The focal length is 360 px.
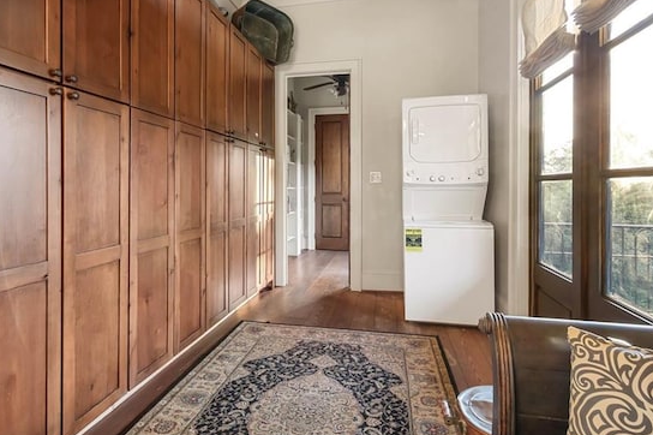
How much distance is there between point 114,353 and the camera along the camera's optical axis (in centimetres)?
162

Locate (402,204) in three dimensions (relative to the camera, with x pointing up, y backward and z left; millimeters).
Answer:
(118, -3256, -685)

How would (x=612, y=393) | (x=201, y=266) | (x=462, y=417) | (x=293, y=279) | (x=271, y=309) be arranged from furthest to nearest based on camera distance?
1. (x=293, y=279)
2. (x=271, y=309)
3. (x=201, y=266)
4. (x=462, y=417)
5. (x=612, y=393)

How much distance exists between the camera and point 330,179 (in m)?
6.27

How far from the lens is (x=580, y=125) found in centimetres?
177

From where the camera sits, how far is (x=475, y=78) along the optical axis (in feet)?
11.2

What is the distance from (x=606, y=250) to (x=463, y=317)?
1265mm

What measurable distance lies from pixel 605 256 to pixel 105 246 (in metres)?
2.23

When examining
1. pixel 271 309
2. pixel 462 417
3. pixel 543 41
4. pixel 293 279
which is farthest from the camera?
pixel 293 279

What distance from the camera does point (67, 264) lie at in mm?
1346

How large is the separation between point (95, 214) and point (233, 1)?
2.94m

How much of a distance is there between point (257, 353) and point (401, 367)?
2.85 ft

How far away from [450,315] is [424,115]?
5.15 ft

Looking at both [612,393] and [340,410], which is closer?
[612,393]

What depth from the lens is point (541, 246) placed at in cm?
238

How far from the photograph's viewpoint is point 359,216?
12.1 ft

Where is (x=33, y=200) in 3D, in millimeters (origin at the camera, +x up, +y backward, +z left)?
(61, -1196, 1013)

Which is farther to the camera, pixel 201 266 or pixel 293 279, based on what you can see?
pixel 293 279

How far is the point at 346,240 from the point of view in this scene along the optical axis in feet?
20.4

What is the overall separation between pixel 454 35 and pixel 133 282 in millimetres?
3452

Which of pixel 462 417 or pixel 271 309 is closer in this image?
pixel 462 417

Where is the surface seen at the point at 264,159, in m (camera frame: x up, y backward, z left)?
(0.57, -3.47, 0.61)

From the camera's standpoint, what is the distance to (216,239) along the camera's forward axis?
2.56 m
